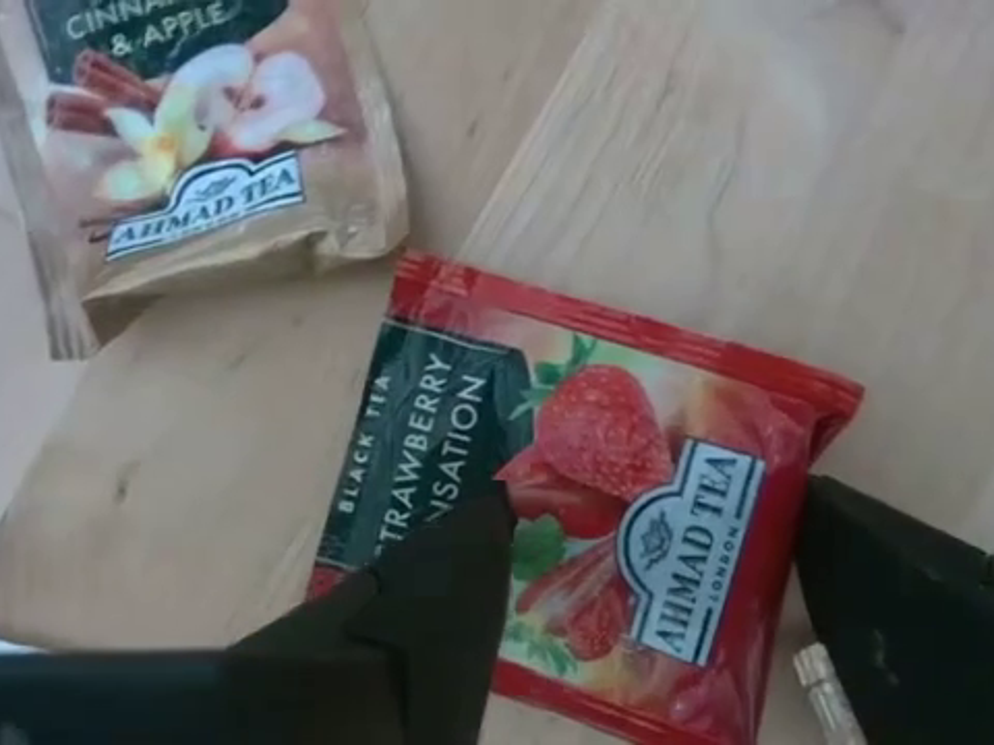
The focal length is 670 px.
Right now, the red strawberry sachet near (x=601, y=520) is 0.7 in from the gripper tips.
